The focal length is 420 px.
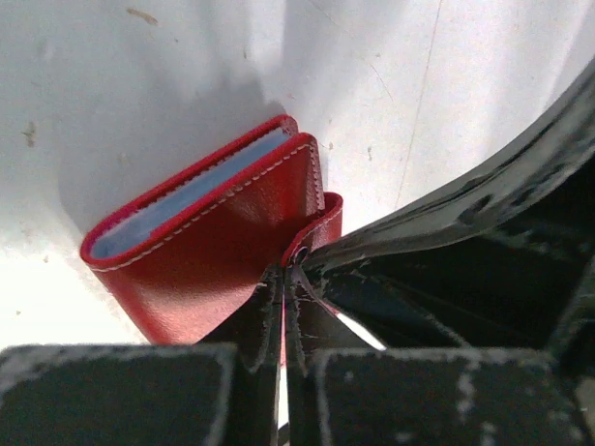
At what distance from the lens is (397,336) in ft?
0.431

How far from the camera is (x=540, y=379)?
0.107 ft

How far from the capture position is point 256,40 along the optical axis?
118 mm

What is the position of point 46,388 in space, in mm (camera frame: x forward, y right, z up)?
(32, -19, -13)

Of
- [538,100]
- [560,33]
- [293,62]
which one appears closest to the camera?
[293,62]

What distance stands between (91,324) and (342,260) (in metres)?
0.082

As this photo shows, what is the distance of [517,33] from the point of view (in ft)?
0.699

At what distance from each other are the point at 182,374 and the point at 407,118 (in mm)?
175

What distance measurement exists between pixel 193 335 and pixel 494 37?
19.3 cm

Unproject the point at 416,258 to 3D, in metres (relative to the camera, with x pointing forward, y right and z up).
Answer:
(0.113, 0.032, -0.010)

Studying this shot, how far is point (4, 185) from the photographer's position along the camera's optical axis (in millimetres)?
94

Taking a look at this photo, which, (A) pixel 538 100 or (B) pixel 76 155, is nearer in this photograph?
(B) pixel 76 155

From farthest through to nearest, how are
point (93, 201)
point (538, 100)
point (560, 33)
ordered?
point (538, 100), point (560, 33), point (93, 201)

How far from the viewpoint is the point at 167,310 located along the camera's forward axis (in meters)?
0.127

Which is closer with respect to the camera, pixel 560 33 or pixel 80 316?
pixel 80 316

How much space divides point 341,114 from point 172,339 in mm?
99

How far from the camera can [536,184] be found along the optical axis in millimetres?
72

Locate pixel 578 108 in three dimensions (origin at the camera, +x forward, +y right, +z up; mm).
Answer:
(72, 48, 20)

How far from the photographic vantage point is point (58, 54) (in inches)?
3.48

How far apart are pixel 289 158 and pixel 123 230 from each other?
0.175ft

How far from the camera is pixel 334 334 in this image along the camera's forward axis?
0.085 metres

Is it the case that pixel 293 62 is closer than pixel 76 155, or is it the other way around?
pixel 76 155

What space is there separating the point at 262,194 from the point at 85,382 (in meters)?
0.100
